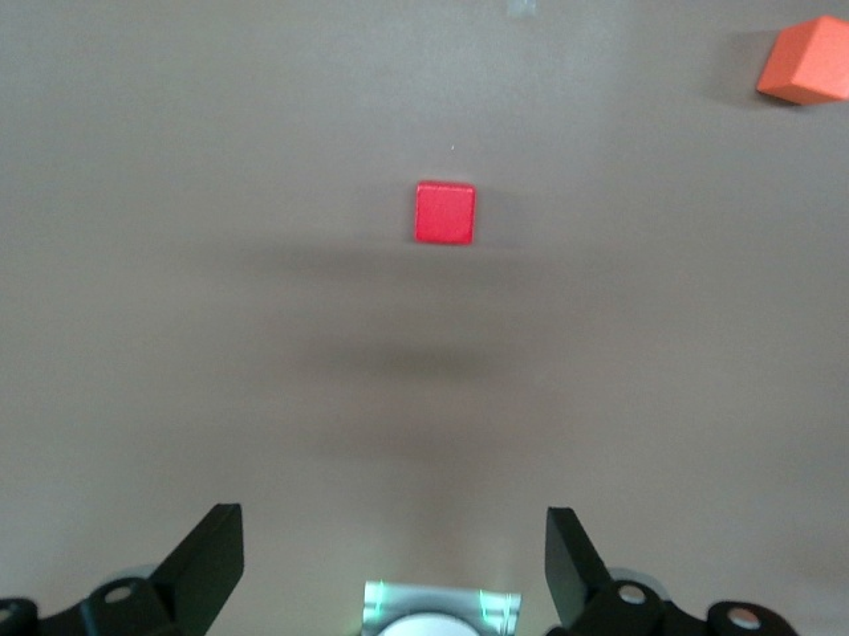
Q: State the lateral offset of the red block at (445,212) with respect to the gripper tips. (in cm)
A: 2.4 cm to the right
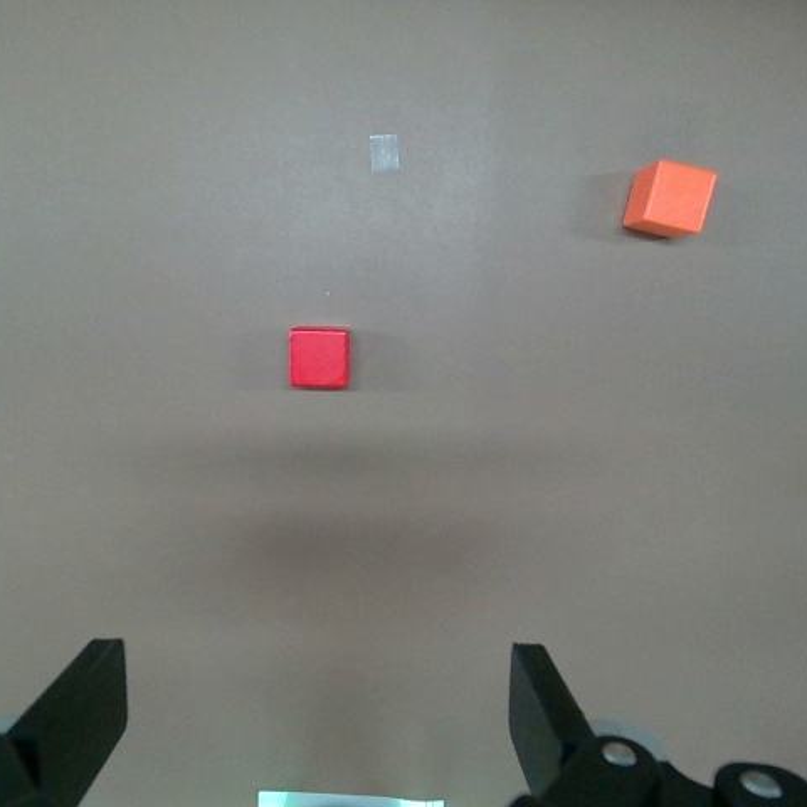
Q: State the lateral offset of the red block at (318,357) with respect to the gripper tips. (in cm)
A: 2.7 cm to the left
